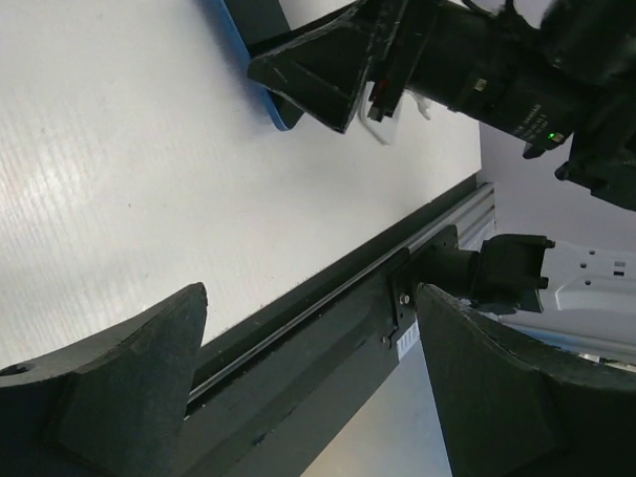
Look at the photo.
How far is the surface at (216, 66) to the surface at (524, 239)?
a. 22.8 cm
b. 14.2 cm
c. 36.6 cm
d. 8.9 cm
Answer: c. 36.6 cm
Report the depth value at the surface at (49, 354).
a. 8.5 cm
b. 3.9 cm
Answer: a. 8.5 cm
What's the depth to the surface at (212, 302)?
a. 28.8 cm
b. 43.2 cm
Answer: a. 28.8 cm
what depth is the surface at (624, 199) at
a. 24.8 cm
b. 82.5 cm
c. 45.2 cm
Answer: a. 24.8 cm
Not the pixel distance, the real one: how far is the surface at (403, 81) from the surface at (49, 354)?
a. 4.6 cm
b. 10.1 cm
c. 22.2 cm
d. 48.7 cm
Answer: c. 22.2 cm
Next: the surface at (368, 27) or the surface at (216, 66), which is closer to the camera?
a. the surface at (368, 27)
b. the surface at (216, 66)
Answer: a. the surface at (368, 27)
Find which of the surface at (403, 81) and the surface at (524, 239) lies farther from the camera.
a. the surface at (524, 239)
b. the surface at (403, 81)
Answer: a. the surface at (524, 239)
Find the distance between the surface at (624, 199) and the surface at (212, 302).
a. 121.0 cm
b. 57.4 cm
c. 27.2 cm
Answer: c. 27.2 cm
